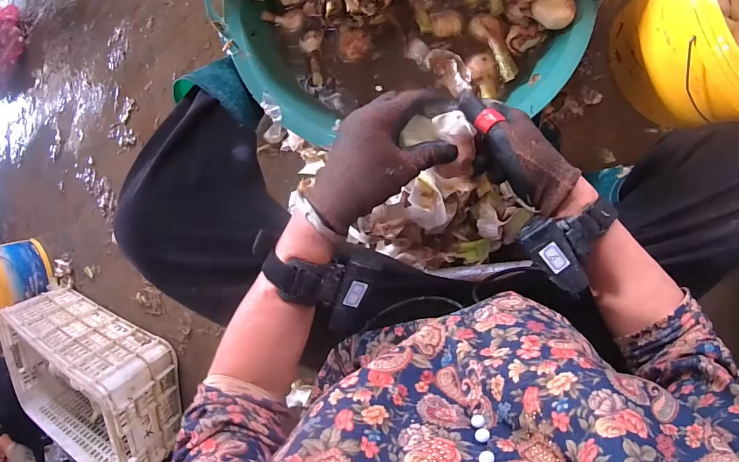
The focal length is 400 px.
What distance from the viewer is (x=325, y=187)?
310mm

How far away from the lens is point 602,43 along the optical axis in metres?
0.547

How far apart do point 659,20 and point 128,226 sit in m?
0.662

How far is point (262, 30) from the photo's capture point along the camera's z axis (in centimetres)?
55.8

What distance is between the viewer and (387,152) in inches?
12.09

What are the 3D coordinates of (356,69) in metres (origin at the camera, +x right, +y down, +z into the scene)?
(-0.024, -0.240, 0.564)

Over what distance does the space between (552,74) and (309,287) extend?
41.0cm

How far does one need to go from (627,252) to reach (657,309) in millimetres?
58

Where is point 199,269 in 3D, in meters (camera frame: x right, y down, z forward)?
(-0.164, 0.038, 0.357)

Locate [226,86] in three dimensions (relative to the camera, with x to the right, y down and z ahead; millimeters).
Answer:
(-206, -197, 506)

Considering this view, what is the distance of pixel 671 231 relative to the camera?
29.9cm

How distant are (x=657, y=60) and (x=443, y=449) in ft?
1.739

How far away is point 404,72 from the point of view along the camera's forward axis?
0.549m

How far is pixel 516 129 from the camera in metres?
0.305

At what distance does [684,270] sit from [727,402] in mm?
166

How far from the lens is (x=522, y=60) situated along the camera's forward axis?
19.95 inches

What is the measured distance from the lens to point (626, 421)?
147mm
